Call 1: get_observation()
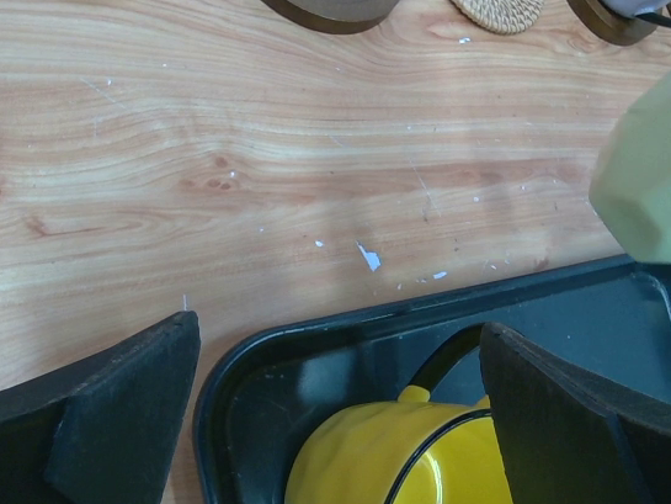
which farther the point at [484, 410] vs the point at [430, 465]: The point at [430, 465].
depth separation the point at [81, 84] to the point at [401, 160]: 6.0 centimetres.
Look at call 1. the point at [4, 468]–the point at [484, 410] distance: 12.6 centimetres.
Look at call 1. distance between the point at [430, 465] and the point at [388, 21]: 23.6 centimetres.
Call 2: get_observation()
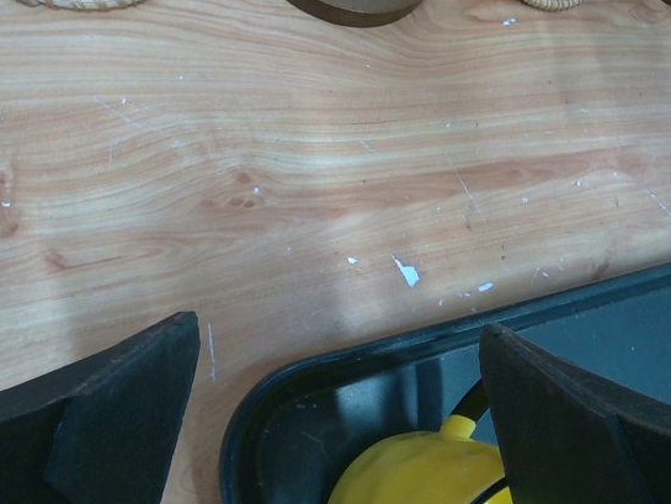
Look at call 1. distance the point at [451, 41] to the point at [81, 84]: 20.8 centimetres.
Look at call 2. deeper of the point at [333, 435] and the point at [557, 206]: The point at [557, 206].
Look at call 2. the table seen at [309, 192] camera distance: 21.4 centimetres.
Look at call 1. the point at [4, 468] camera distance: 6.3 centimetres.
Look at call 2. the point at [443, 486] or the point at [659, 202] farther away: The point at [659, 202].
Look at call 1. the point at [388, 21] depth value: 27.8 centimetres.
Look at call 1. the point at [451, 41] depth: 29.6 centimetres.
